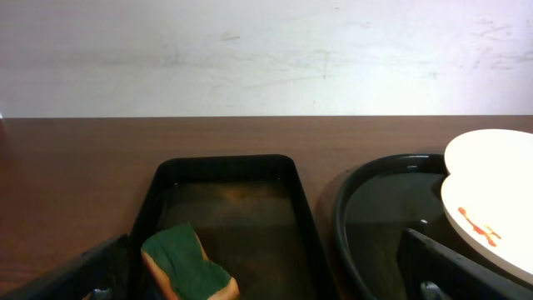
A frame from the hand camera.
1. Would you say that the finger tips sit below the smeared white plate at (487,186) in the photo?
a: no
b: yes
b
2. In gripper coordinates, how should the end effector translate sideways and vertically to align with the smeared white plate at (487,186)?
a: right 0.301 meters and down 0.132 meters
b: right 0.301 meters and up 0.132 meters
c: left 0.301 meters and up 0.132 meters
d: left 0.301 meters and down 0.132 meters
a
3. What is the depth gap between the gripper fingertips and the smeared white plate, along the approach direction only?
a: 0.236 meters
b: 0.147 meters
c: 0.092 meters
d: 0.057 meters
a
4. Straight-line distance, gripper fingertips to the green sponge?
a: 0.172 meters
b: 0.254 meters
a
